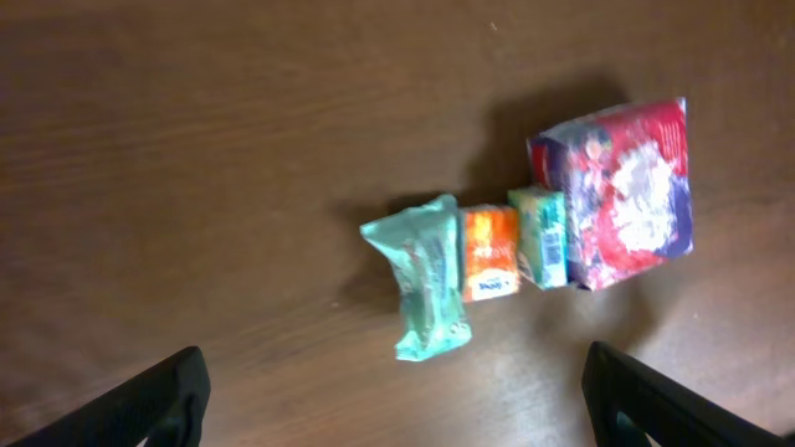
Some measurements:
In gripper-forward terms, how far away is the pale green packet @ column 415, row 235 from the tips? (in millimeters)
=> 197 millimeters.
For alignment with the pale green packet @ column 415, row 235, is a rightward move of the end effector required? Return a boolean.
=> True
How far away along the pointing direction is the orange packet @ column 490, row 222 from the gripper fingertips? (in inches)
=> 8.7 inches.
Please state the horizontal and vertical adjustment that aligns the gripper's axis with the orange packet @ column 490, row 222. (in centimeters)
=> Right by 7.3 centimeters, down by 6.9 centimeters.
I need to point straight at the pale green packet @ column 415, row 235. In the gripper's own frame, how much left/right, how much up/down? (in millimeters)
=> Right by 13 millimeters, down by 69 millimeters.
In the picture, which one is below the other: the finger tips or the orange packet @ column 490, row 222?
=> The finger tips.
